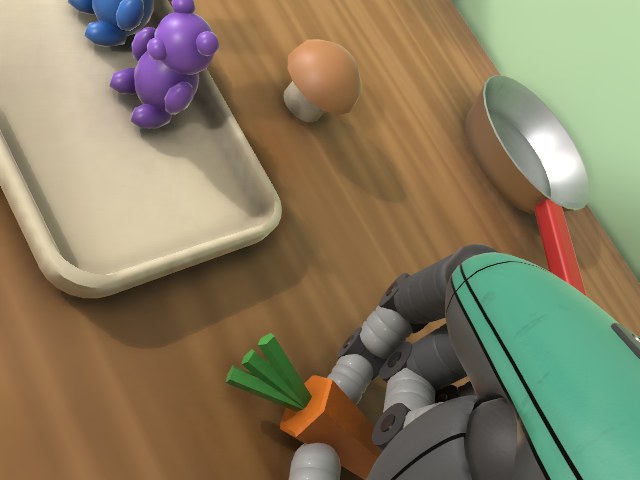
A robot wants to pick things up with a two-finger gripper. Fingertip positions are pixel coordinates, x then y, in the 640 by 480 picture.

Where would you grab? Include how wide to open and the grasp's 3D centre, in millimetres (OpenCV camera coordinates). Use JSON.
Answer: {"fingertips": [[258, 56], [351, 142]], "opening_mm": 61, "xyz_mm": [-7, -68, 252]}

